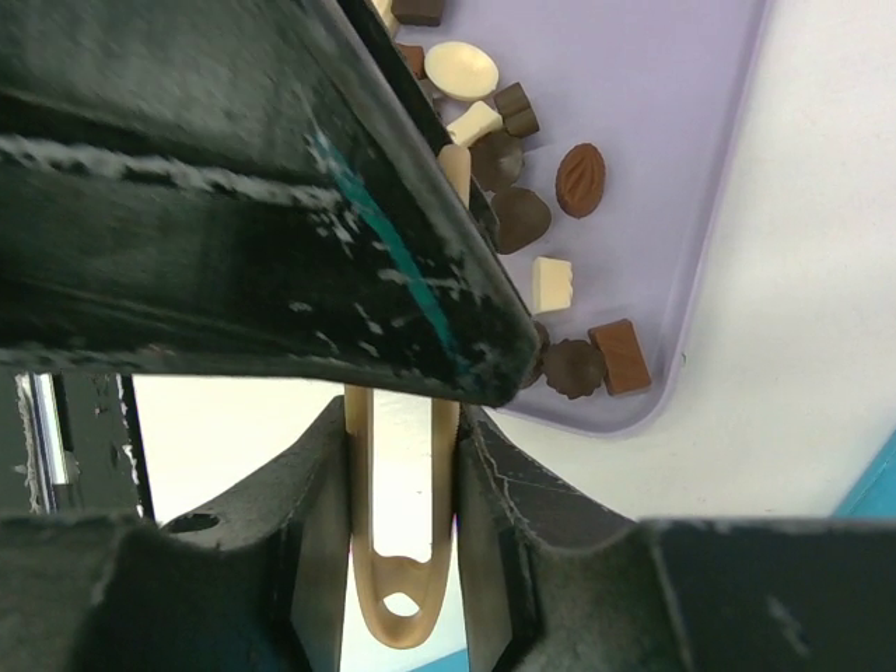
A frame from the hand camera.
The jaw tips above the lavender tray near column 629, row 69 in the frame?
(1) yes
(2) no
(2) no
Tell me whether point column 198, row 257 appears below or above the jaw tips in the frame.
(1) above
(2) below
(1) above
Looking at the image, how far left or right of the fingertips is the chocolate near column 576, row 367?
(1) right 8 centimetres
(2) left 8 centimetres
(1) right 8 centimetres
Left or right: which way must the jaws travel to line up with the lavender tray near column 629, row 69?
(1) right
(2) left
(1) right
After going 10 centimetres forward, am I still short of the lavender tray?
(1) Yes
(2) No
(1) Yes
